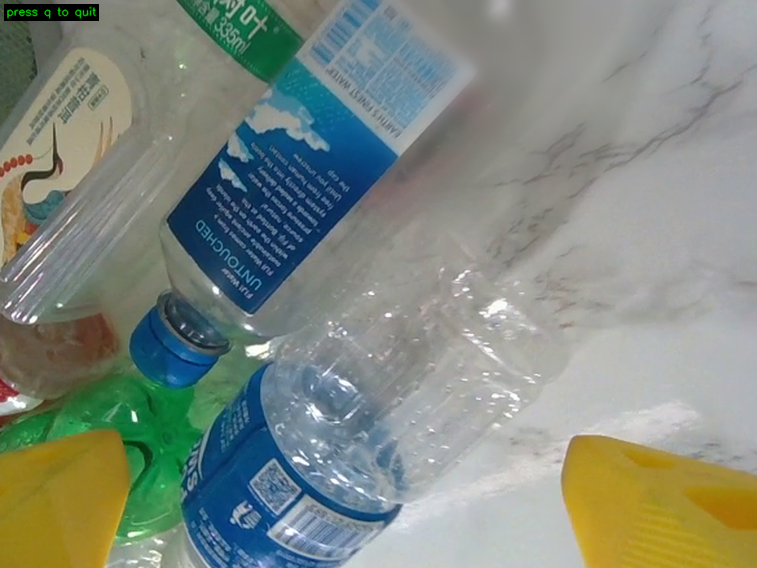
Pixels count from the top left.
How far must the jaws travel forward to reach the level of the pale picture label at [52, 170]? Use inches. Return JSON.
{"value_in": 3.2}
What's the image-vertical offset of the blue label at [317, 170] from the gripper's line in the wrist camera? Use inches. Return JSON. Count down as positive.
{"down_in": -1.5}
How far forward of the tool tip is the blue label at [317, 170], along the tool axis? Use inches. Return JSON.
{"value_in": 2.5}
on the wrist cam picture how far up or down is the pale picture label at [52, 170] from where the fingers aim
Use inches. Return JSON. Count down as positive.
{"down_in": -1.3}
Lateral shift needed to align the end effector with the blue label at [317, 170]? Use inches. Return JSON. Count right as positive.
{"right_in": -0.3}
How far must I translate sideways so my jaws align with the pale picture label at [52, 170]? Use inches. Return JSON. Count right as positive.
{"right_in": -3.6}
